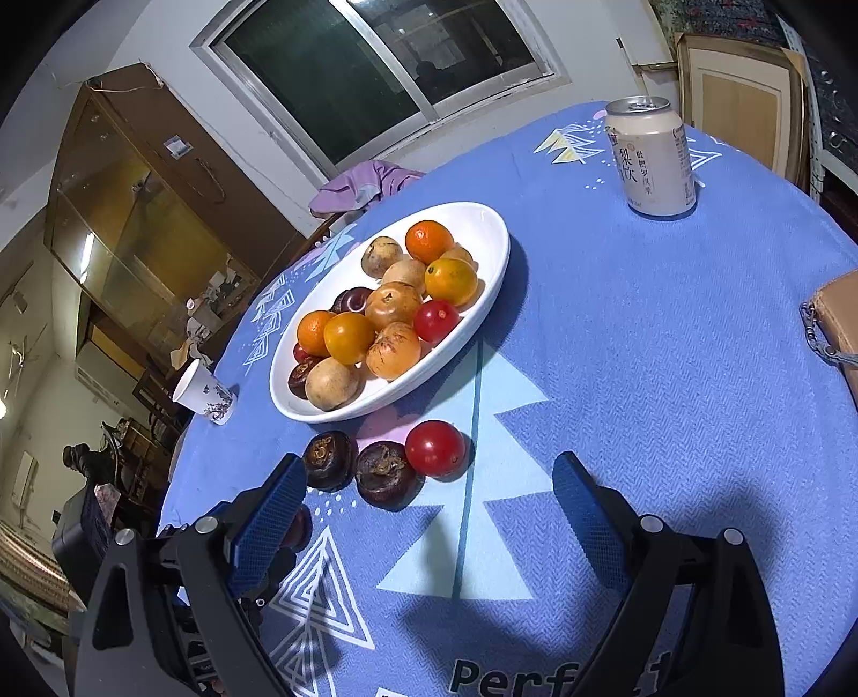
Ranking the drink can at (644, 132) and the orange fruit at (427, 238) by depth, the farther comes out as the orange fruit.
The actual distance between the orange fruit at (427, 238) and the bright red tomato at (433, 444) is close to 181 millimetres.
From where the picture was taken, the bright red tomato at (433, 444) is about 165 millimetres away.
